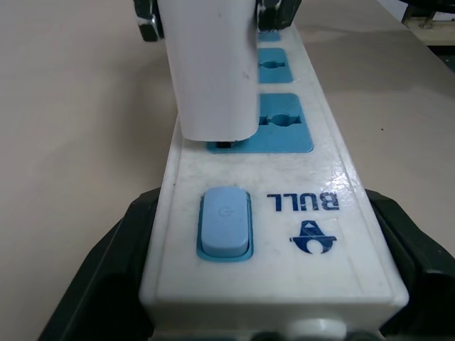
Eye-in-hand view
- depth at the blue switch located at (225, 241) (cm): 6.1
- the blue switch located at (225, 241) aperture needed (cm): 1.2
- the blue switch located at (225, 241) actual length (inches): 0.7
